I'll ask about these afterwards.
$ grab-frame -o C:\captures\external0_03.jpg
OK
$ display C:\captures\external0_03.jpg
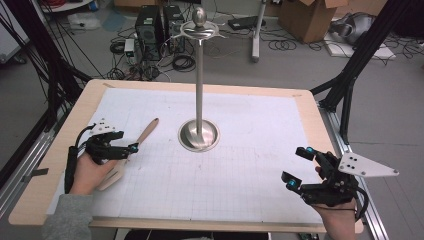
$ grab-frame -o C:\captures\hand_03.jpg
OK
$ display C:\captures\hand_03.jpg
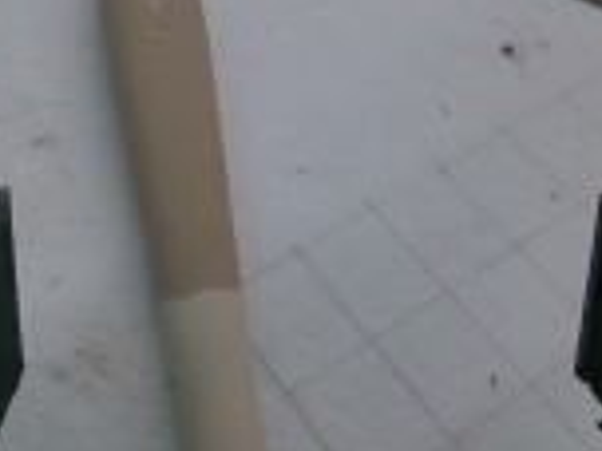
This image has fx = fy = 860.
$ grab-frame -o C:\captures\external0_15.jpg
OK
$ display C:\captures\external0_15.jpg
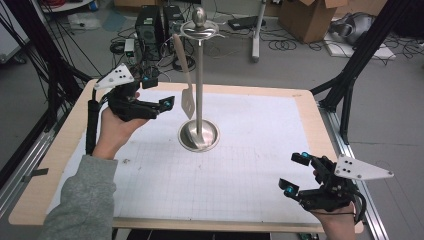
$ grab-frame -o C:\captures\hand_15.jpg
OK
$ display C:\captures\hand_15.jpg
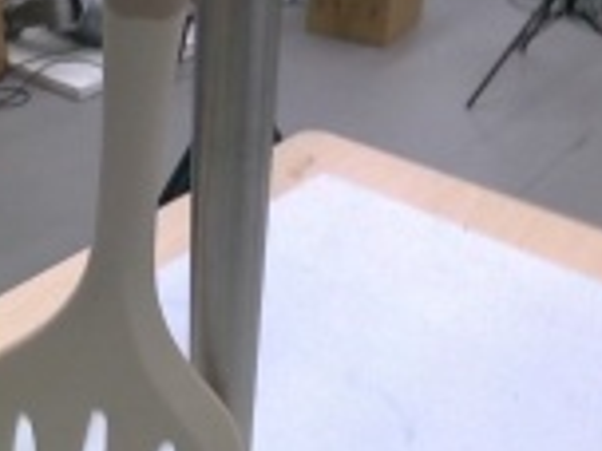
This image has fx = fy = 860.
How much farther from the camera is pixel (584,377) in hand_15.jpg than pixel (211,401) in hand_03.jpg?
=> 35.8 cm.
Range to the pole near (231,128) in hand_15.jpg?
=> About 19.4 cm.
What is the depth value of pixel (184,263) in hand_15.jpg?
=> About 57.4 cm.
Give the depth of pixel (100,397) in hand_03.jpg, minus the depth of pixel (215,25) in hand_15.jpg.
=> -2.9 cm.
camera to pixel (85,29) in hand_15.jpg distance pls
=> About 248.1 cm.
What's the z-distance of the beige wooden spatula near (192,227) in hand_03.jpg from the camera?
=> About 16.7 cm.
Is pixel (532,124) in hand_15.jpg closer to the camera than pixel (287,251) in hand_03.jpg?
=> No.
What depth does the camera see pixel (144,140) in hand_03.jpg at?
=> About 17.7 cm.
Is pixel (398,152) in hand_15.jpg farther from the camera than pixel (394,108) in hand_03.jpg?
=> Yes.
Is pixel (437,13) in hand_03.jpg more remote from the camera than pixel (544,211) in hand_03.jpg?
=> Yes.
